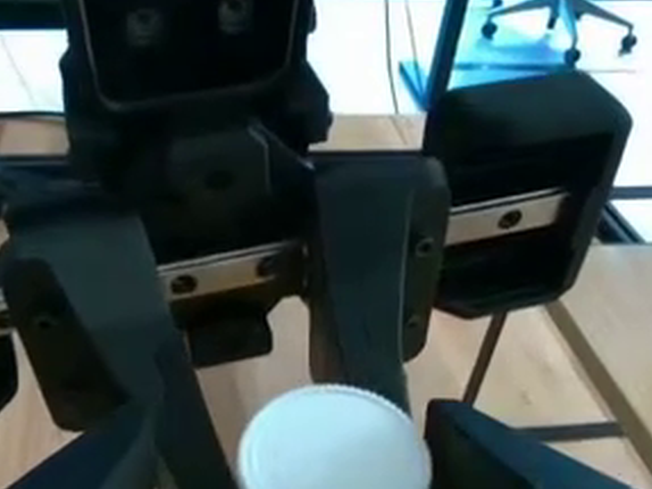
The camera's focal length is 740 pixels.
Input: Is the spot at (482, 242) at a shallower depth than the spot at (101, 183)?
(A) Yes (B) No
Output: B
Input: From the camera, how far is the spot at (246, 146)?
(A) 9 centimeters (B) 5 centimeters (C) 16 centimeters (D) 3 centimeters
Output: C
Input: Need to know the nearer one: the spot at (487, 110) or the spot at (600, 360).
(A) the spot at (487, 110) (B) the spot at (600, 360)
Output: A
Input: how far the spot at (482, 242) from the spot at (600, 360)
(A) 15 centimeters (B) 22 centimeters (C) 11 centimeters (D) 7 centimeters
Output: A
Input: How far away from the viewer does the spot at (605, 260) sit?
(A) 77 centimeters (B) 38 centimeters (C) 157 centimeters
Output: B
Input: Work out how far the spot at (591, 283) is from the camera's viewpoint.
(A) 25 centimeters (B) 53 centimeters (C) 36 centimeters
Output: C
